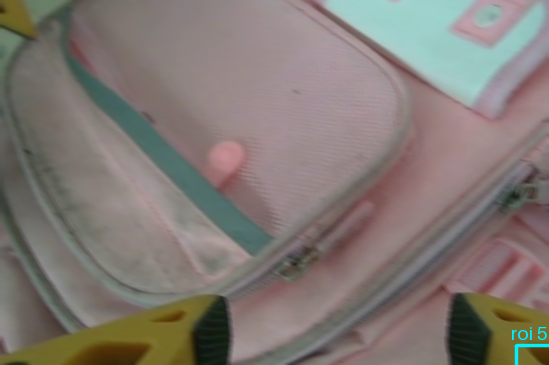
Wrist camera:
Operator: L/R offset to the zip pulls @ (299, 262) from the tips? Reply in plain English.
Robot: Probably 0.014 metres to the left.
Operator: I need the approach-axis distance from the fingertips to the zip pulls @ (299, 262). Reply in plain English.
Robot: 0.056 metres ahead.
